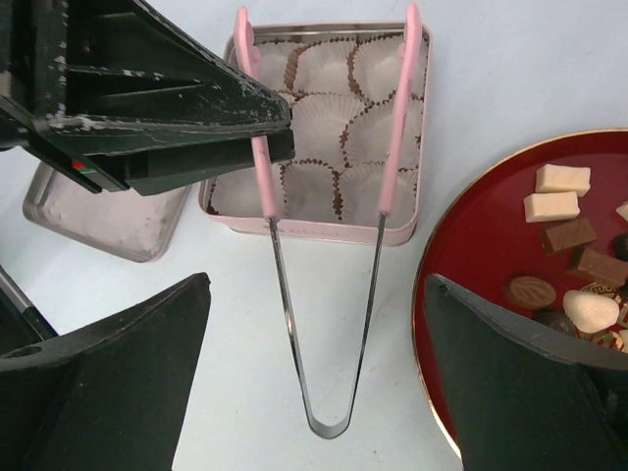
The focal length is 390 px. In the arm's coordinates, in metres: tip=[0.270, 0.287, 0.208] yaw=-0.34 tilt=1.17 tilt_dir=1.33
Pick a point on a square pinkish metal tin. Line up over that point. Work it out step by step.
Square pinkish metal tin: at (314, 231)
Spot straight below the gripper: (366, 314)
Offset right in the picture ≈ -0.036 m
Offset up in the picture ≈ 0.066 m
Picture right, in the arm's axes = (cos(yaw), sin(yaw)) = (cos(-0.34), sin(-0.34)) = (0.943, -0.333)
Picture up, in the arm's axes = (-sin(yaw), cos(yaw)) = (0.333, 0.943)
Move = offset right * picture right + offset up * picture up = -0.036 * (0.943, -0.333) + 0.066 * (0.333, 0.943) = (-0.012, 0.074) m
New position = tip + move = (0.270, 0.287) + (-0.012, 0.074) = (0.258, 0.361) m
Distance to move = sqrt((-0.012)^2 + 0.074^2) = 0.075 m
Lined up already (within 0.02 m)? 0.075 >= 0.02, so no
